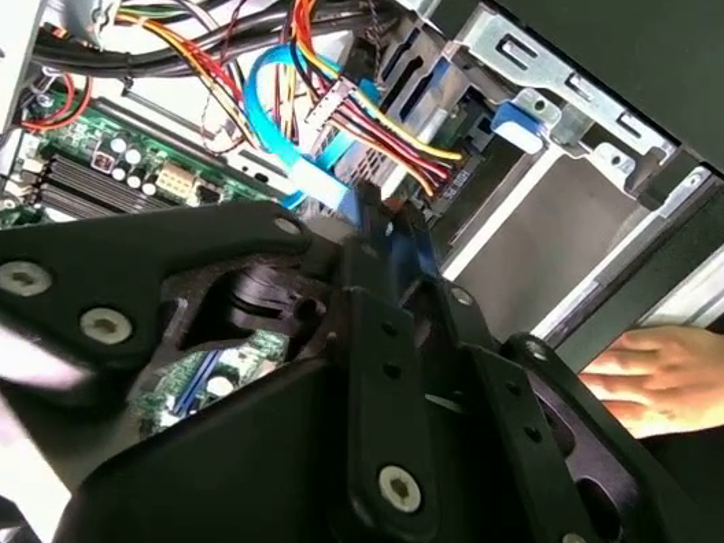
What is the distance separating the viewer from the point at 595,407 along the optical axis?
0.112m

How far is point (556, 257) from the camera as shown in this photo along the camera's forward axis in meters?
0.251

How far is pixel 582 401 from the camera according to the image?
0.112 m

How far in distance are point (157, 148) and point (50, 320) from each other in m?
0.272

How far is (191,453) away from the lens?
0.212 ft

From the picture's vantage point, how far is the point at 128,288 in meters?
0.076

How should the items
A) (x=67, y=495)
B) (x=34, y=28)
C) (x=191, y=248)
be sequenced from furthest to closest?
(x=34, y=28) > (x=191, y=248) > (x=67, y=495)

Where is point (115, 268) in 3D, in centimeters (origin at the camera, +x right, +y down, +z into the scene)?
(-3.6, -0.1, 7.8)

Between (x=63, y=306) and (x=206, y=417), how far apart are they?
0.023m

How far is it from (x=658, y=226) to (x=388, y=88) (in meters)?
0.127

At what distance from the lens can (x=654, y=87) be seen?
15.7 cm

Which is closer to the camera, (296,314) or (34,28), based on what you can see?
(296,314)

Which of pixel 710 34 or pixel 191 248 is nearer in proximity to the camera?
pixel 191 248

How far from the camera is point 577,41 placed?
0.147 m

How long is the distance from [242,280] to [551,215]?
0.201m

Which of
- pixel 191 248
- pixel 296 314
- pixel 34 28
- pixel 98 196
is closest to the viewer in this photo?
pixel 191 248

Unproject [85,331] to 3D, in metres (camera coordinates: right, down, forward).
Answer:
(-0.034, 0.007, 0.066)

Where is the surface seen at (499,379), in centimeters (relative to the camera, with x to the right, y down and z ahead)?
(2.4, 1.9, 9.7)

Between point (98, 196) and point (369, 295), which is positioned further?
point (98, 196)

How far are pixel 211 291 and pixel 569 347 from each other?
0.156m

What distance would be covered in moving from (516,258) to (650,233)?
0.308 feet

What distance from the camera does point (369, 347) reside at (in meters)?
0.087

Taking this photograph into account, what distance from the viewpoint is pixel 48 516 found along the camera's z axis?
0.065 meters
